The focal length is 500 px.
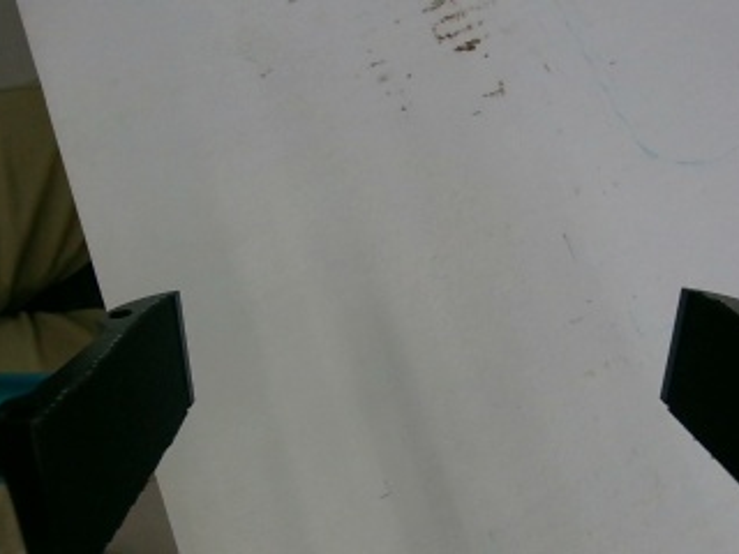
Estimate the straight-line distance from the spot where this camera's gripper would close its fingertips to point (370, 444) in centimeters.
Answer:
15.5

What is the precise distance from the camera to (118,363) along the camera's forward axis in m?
0.07

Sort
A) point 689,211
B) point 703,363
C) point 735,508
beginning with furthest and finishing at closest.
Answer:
point 689,211 > point 735,508 > point 703,363

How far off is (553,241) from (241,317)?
0.17m

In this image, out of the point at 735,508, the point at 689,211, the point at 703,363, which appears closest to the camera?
the point at 703,363

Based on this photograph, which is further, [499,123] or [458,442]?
[499,123]

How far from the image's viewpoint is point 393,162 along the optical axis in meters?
0.28

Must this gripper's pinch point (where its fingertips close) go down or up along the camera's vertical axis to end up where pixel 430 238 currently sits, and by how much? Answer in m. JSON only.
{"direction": "up", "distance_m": 0.027}

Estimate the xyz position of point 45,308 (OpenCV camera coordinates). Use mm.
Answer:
(-317, 31, 489)

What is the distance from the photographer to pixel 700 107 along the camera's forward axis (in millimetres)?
285

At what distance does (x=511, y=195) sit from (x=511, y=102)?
5.6cm

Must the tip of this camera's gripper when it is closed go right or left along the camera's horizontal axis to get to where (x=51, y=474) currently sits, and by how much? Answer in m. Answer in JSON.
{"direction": "left", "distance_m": 0.047}

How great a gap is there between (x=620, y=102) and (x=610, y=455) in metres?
0.19

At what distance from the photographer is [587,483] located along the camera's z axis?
0.24 metres

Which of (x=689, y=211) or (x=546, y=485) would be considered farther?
(x=689, y=211)

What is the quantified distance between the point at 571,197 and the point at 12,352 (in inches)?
16.73

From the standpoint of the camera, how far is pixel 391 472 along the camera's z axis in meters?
0.24

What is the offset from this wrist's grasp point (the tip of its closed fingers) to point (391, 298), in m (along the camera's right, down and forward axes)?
(0.002, 0.005, 0.150)

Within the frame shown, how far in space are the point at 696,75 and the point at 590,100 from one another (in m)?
0.07

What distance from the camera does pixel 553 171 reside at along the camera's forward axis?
277 mm

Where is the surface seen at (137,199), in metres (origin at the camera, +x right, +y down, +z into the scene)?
(-0.127, -0.042, 0.274)

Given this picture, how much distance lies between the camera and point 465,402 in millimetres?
251

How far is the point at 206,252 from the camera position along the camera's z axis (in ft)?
0.88

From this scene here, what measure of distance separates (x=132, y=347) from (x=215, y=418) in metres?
0.19

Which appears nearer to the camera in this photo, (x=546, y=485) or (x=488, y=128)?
(x=546, y=485)

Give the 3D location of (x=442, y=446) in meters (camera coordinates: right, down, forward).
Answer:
(0.036, 0.084, 0.247)

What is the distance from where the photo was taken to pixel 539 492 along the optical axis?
0.794 feet
